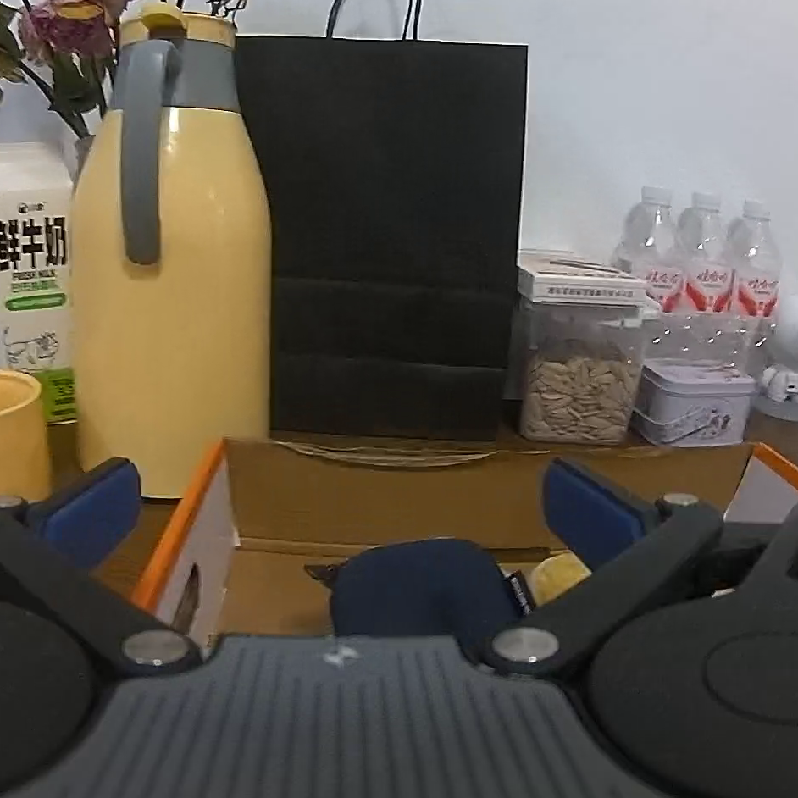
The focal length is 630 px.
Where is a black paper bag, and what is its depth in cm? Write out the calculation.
Position in the image: (390, 152)
Edges: (367, 433), (381, 40)
Size in pixels = sqrt((381 - 367)**2 + (433 - 40)**2) = 393 px
True size ~ 32.2 cm
Depth = focal length * true size / size in pixels = 630 * 32.2 / 393 = 51.6 cm
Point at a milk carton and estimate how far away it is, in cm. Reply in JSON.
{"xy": [29, 190], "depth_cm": 44.4}
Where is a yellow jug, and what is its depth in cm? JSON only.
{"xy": [169, 201], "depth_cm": 35.4}
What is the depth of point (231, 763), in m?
0.042
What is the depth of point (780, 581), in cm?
6.1
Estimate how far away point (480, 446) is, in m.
0.504
